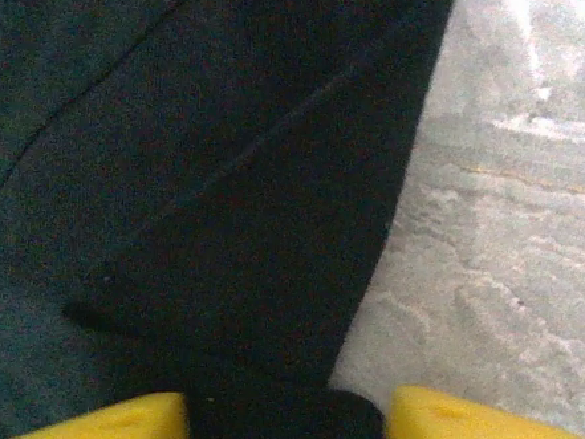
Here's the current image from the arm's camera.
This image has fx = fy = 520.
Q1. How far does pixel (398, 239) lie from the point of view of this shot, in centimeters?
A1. approx. 10.1 centimetres

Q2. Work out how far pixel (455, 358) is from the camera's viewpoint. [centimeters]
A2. approx. 10.0 centimetres

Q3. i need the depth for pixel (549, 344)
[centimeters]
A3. approx. 9.7 centimetres

